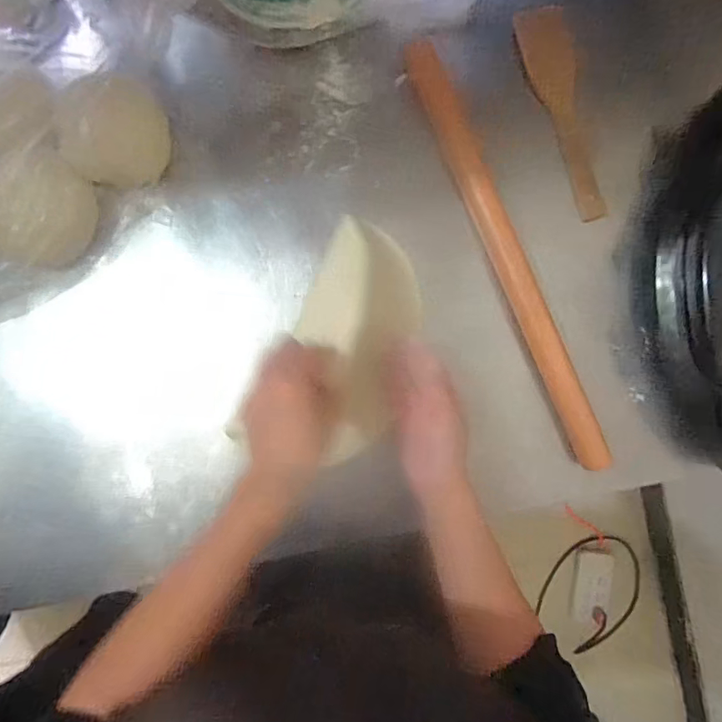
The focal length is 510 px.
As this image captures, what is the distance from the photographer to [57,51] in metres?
0.503

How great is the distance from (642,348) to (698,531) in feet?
2.753

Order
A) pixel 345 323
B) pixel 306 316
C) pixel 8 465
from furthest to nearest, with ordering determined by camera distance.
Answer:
pixel 8 465 > pixel 306 316 > pixel 345 323

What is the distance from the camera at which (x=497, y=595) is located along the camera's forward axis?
407mm

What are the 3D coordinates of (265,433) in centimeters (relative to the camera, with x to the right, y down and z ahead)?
(-7.2, 5.5, 38.3)

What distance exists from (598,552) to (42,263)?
1.385m

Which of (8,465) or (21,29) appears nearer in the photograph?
(21,29)

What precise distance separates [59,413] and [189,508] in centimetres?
19.3

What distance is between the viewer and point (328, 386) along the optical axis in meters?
0.410

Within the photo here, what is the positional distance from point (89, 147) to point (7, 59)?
105 millimetres

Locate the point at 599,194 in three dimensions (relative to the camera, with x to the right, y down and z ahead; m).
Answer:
(0.271, -0.188, 0.572)

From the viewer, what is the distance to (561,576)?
1.319 metres

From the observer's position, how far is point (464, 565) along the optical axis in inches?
16.42

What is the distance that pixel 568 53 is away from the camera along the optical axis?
0.547 meters

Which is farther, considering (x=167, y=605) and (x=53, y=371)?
(x=53, y=371)

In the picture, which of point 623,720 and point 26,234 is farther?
point 623,720

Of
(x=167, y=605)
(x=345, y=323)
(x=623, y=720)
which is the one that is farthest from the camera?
(x=623, y=720)

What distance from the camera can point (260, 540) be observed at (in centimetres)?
37.0

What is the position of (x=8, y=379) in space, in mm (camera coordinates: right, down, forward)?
(-399, 21, 575)

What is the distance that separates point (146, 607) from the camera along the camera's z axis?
356 mm

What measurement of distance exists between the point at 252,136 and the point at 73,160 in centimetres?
18.3

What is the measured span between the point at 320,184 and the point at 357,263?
123mm

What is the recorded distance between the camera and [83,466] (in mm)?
607
